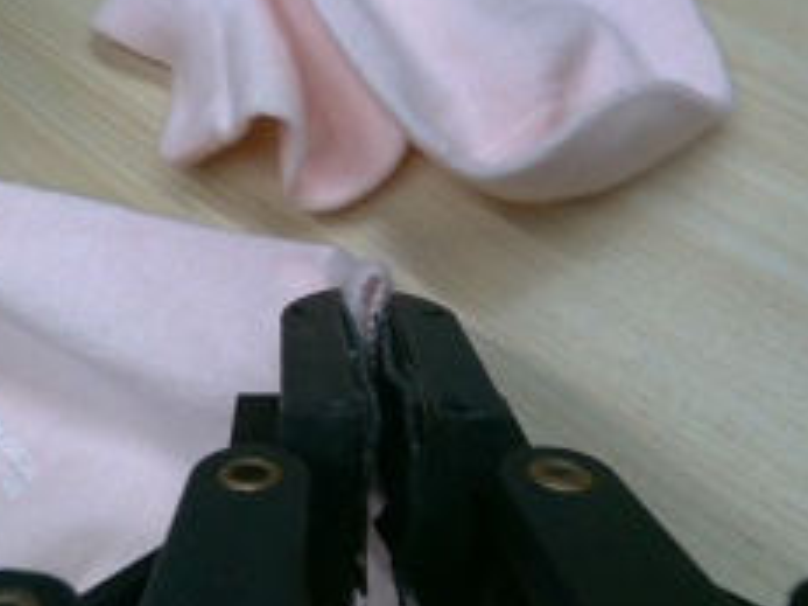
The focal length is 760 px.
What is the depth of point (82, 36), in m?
0.19
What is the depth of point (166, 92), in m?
0.17
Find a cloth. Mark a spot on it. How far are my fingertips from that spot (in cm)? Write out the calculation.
Where the fingertips would meet: at (356, 352), depth ≈ 11.2 cm
Cloth: at (470, 22), depth ≈ 13.7 cm
Ahead = object depth − fingertip depth = 13.7 − 11.2 = 2.5 cm
Right of the fingertips ≈ 2.3 cm
Down from the fingertips ≈ -5.8 cm
Straight-line distance = √(ahead² + right² + down²) = √(2.5² + 2.3² + (-5.8)²) = 6.7 cm
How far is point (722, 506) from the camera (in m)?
0.12
